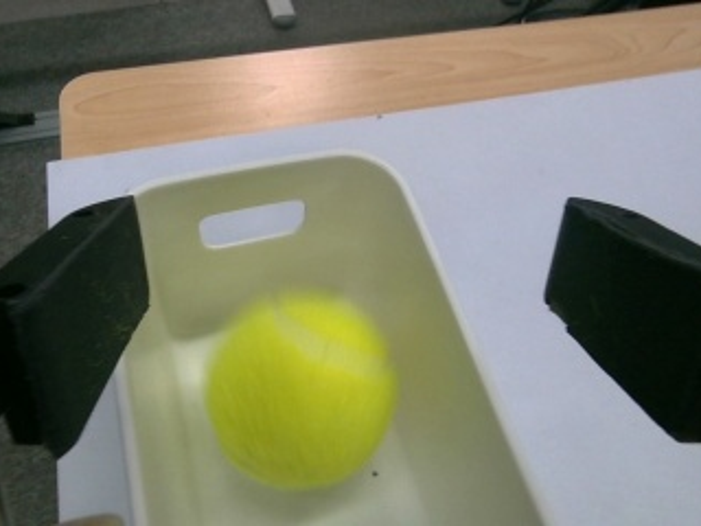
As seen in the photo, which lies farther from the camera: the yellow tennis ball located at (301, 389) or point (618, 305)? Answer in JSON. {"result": "yellow tennis ball located at (301, 389)"}
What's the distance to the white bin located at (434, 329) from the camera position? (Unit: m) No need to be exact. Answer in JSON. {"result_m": 0.16}
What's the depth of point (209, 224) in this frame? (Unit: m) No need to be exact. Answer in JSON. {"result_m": 0.25}
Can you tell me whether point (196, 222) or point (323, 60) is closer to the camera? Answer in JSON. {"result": "point (196, 222)"}
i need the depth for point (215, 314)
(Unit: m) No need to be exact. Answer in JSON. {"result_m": 0.22}
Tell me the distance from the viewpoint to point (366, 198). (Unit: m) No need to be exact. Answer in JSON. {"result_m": 0.18}
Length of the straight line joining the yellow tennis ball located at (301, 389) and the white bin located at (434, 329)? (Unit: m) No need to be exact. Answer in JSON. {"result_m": 0.05}
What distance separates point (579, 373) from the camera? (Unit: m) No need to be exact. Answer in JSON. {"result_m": 0.24}
